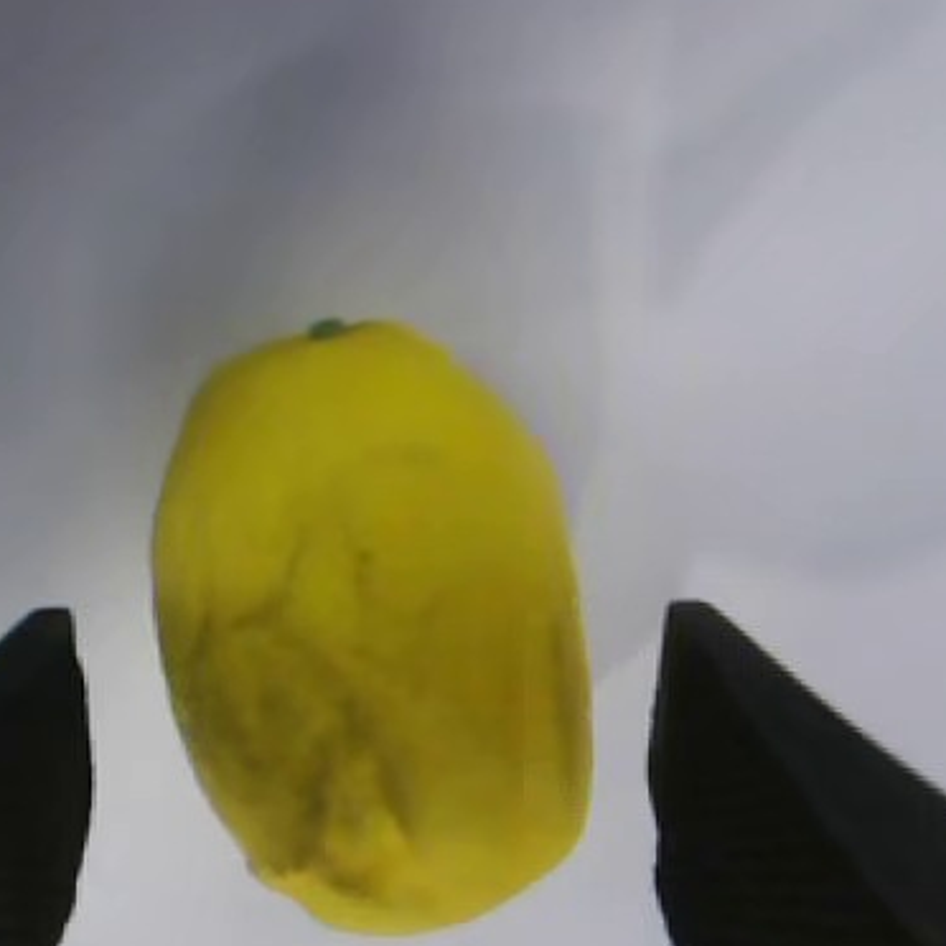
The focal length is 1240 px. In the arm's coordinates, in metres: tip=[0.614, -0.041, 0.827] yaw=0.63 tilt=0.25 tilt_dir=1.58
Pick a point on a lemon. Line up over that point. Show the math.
Lemon: at (370, 553)
Spot straight below the gripper: (360, 674)
Offset right in the image ≈ 0.002 m
Offset up in the image ≈ 0.011 m
Image right, in the arm's axes = (cos(yaw), sin(yaw)) = (cos(0.63), sin(0.63)) = (0.808, 0.589)
Image up, in the arm's axes = (-sin(yaw), cos(yaw)) = (-0.589, 0.808)
Move = offset right × image right + offset up × image up = 0.002 × (0.808, 0.589) + 0.011 × (-0.589, 0.808) = (-0.005, 0.010) m
New position = tip + move = (0.614, -0.041) + (-0.005, 0.010) = (0.609, -0.031) m
Distance to move = √((-0.005)² + 0.010²) = 0.011 m
Lined up before moving (within 0.02 m)? 0.011 < 0.02, so yes
